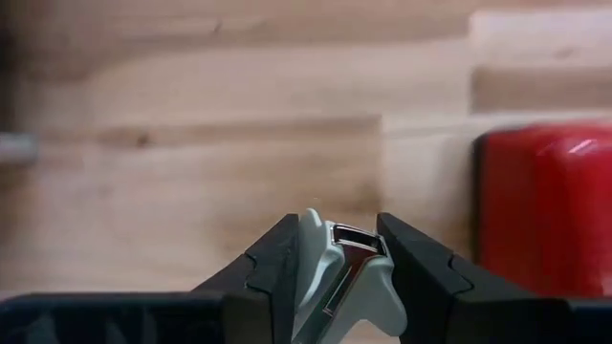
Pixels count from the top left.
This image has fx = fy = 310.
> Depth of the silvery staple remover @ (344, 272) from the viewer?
Looks like 3.4 in.
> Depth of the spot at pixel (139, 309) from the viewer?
Looks like 1.3 in.
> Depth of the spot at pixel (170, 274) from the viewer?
Looks like 5.6 in.
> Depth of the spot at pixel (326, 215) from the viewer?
Looks like 5.5 in.
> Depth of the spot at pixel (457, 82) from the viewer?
Looks like 5.3 in.
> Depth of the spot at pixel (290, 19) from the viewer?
Looks like 5.4 in.
